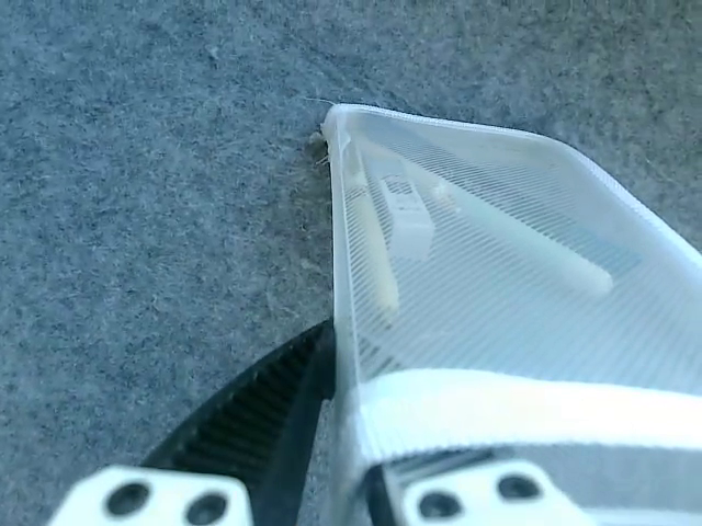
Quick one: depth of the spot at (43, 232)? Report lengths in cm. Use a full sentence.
In this image, the depth of the spot at (43, 232) is roughly 24.5 centimeters.
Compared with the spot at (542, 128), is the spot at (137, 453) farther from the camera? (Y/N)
N
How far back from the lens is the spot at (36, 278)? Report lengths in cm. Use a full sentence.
The z-distance from the camera to the spot at (36, 278) is 24.3 centimeters.
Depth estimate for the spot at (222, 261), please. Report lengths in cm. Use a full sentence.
The distance between the lens and the spot at (222, 261) is 25.6 centimeters.
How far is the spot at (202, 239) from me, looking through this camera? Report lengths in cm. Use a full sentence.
The depth at the spot at (202, 239) is 25.6 centimeters.
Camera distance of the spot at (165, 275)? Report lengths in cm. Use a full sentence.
As far as I can tell, the spot at (165, 275) is 25.1 centimeters from the camera.
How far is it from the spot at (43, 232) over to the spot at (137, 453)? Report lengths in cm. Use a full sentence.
The spot at (137, 453) lies at a distance from the spot at (43, 232) of about 11.7 centimeters.
